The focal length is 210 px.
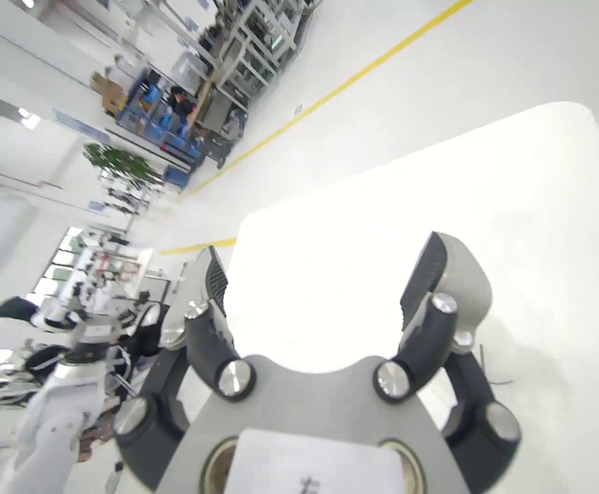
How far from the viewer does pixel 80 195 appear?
5.07 m

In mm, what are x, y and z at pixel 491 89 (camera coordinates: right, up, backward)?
(901, 737, -1083)

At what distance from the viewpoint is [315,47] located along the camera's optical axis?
9.003 feet

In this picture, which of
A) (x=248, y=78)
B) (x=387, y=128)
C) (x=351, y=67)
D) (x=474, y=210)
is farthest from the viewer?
(x=248, y=78)

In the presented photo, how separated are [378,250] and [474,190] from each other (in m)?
0.20

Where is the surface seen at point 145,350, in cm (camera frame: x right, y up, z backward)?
(-168.1, -116.8, -203.8)

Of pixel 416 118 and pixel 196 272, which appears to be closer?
pixel 196 272

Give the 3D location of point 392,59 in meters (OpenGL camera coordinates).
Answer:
(0.603, 1.372, -1.669)

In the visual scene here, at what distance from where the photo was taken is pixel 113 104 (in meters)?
3.70

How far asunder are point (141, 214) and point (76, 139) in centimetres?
200.5

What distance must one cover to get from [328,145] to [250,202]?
1242mm

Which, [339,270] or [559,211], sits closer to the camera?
[559,211]

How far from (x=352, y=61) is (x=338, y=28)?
2.666 ft

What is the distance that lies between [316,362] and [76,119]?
5.68 meters

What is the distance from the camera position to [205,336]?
72mm

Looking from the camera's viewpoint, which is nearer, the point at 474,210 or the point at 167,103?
the point at 474,210

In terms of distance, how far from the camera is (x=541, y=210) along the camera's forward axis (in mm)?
291

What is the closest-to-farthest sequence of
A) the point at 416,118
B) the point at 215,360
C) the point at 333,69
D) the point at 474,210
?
the point at 215,360, the point at 474,210, the point at 416,118, the point at 333,69

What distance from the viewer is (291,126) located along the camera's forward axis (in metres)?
2.52

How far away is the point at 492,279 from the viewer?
302 mm

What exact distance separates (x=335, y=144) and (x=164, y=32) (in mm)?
4331

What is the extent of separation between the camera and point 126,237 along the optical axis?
5633mm

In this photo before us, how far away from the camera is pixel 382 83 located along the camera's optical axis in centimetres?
166.0
